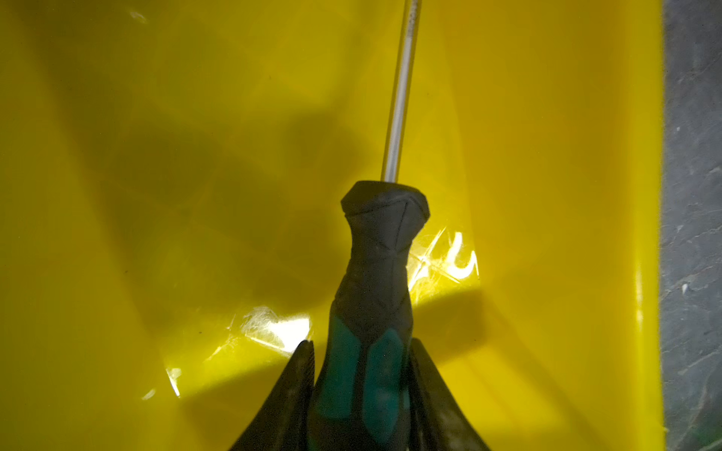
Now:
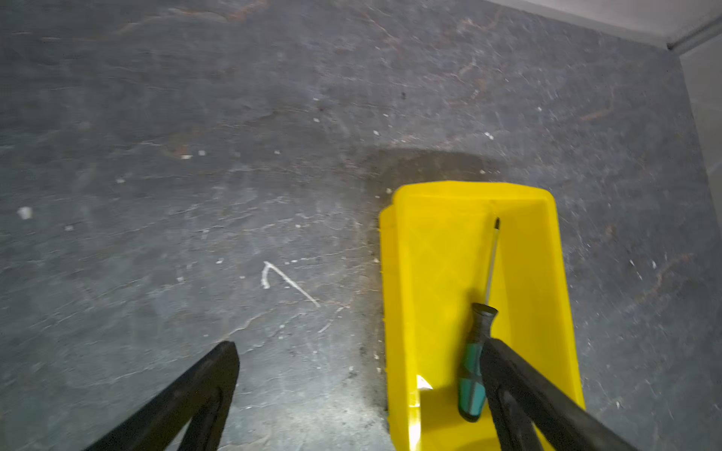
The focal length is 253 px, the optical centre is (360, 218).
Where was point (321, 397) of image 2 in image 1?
out of view
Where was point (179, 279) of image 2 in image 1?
out of view
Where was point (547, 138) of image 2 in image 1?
out of view
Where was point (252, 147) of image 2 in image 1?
out of view
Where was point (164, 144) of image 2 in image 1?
out of view
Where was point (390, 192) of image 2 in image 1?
out of view
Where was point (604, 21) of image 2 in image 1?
out of view
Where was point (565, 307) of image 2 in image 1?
[632, 54]
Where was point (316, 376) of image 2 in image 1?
out of view
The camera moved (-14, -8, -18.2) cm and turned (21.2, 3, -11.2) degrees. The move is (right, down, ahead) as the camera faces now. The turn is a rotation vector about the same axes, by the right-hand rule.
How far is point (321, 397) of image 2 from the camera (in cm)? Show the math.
Same point in image 1: out of view, so can't triangulate
Depth by eye ≈ 24.9 cm
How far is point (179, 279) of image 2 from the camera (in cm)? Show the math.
Same point in image 1: out of view, so can't triangulate
Depth by eye ≈ 23.7 cm
